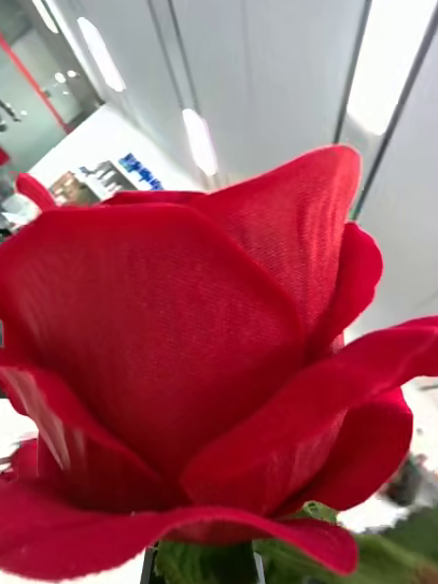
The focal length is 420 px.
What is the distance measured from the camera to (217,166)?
216.82 inches

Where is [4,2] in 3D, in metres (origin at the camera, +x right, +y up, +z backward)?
(-2.752, 3.725, -5.457)

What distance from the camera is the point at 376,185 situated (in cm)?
318.5

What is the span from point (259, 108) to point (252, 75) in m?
0.305

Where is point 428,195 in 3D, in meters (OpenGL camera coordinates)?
(1.364, 0.630, -2.801)

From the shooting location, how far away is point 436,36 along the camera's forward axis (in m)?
1.991

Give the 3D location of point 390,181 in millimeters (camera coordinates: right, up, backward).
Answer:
(1196, 775, -3015)

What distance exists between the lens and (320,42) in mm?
2646

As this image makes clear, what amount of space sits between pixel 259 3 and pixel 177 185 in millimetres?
3956

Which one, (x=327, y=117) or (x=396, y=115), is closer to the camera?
(x=396, y=115)

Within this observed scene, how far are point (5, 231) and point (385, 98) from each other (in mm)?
2160

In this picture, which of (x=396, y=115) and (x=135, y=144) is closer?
(x=396, y=115)

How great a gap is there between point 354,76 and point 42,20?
525.5 cm

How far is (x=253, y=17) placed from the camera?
9.742 ft

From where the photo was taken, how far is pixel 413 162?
2.702m

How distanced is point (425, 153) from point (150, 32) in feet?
10.182

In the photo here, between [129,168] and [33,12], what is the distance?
2.344m

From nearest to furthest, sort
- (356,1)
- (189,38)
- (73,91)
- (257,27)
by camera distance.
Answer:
1. (356,1)
2. (257,27)
3. (189,38)
4. (73,91)

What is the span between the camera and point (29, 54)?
592.3cm

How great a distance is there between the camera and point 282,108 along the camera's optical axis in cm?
346.3

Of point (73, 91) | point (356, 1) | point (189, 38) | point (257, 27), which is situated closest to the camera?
point (356, 1)

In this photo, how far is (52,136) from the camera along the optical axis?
6.706m
